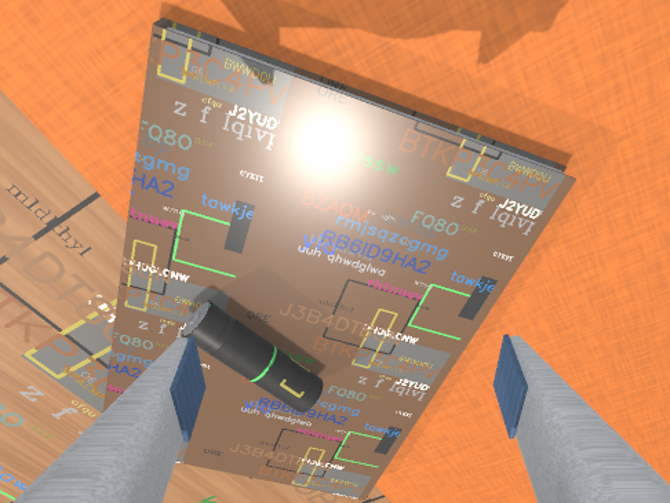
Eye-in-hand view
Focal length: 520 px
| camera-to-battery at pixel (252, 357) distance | 220 millimetres |
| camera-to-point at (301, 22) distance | 173 millimetres |
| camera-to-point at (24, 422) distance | 298 millimetres |
